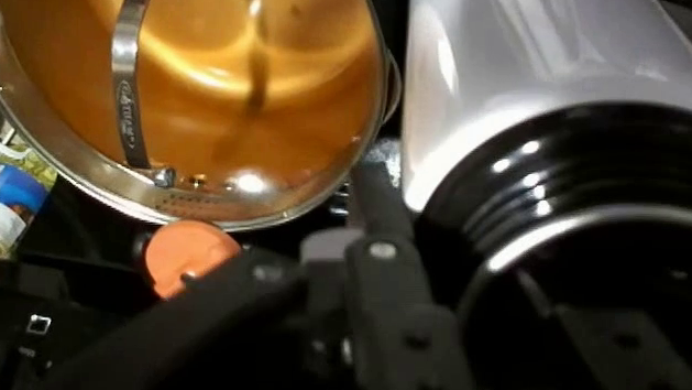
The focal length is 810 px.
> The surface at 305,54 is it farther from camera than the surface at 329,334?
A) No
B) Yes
B
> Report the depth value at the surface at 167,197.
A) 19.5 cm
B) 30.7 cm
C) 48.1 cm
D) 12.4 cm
C
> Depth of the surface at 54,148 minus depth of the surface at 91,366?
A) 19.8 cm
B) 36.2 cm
B
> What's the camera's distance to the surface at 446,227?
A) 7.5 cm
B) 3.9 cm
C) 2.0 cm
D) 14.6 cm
D
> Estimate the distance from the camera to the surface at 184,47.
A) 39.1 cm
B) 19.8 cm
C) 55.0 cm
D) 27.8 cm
C
